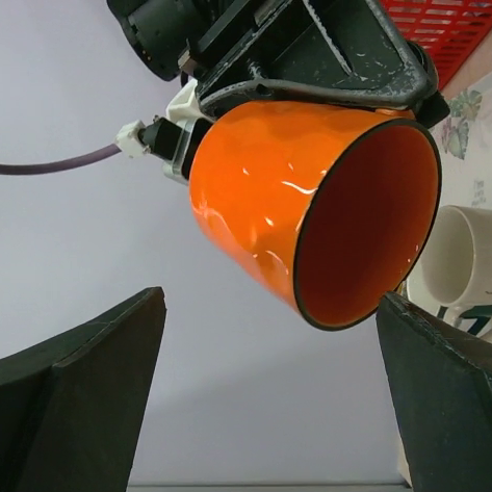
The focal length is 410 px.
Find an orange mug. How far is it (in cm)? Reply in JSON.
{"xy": [318, 195], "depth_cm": 13.3}
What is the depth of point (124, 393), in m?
0.112
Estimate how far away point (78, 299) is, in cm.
76.1
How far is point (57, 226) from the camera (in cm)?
75.8
